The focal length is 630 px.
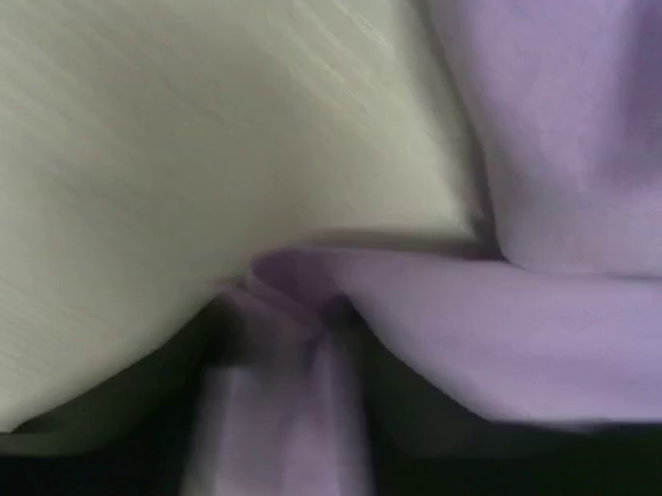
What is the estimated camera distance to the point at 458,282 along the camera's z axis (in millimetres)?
139

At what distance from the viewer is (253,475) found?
182 mm

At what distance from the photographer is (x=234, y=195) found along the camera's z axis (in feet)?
0.422

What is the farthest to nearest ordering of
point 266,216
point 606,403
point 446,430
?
point 606,403 > point 266,216 > point 446,430

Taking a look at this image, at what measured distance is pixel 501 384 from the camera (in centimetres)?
16.0

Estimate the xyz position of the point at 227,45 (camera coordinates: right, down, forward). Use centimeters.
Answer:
(-1.8, -3.6, 11.1)

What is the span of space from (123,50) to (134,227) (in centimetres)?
3.9

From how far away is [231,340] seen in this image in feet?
0.438

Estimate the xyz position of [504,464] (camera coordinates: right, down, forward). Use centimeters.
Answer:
(0.9, 1.1, 3.3)

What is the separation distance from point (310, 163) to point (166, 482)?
68mm

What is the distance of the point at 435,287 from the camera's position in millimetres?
140

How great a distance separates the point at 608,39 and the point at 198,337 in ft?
0.286

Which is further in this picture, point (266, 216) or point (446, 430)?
point (266, 216)

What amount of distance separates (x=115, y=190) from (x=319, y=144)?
43mm

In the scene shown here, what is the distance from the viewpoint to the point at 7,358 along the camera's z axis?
6.11 inches

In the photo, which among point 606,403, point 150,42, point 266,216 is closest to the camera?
point 150,42

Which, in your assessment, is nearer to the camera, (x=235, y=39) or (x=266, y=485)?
(x=235, y=39)

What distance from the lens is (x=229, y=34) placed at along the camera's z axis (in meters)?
0.110

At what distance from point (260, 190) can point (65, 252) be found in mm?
47

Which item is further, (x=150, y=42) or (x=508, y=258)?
(x=508, y=258)

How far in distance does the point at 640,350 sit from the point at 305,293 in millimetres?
81

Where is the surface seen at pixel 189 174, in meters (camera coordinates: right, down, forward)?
(-0.028, -0.015, 0.126)

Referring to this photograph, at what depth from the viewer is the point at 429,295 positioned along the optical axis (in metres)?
0.142
